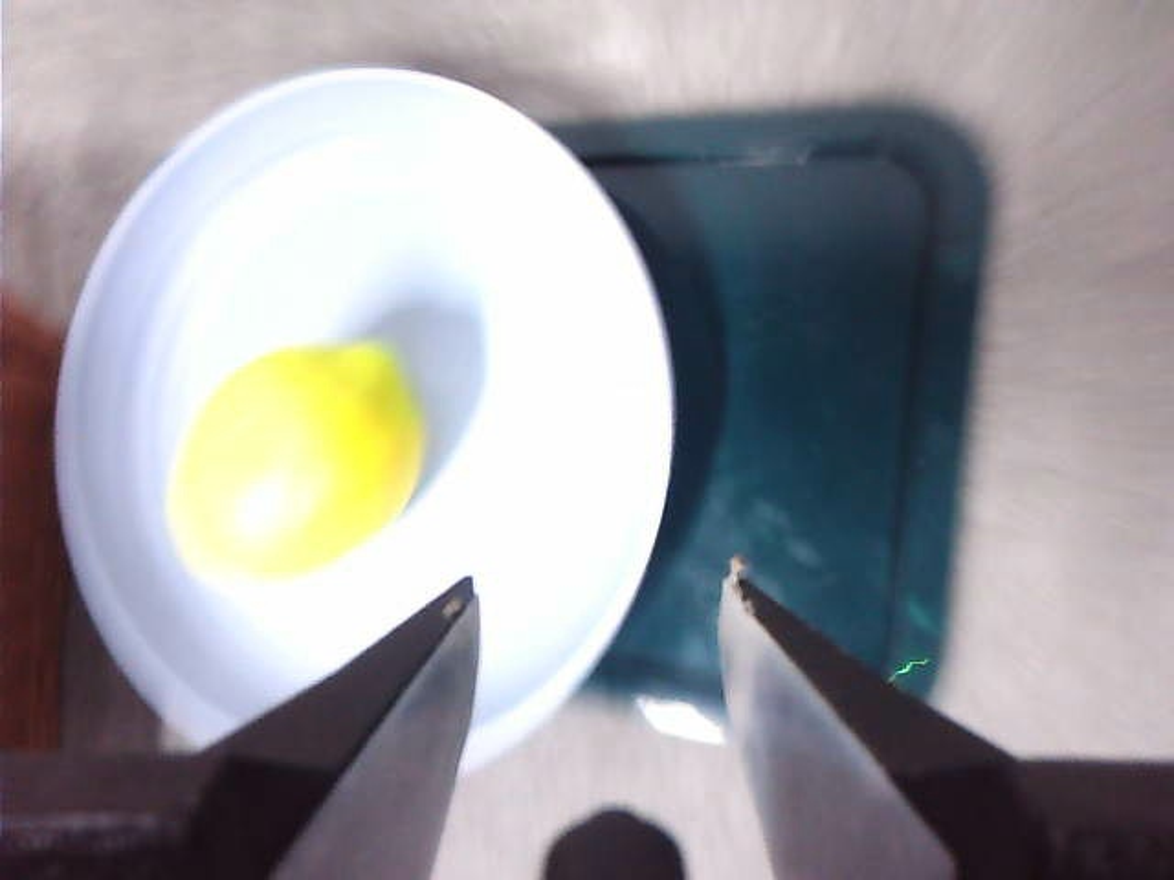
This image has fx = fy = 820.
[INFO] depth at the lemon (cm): 19.8
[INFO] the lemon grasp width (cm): 6.2
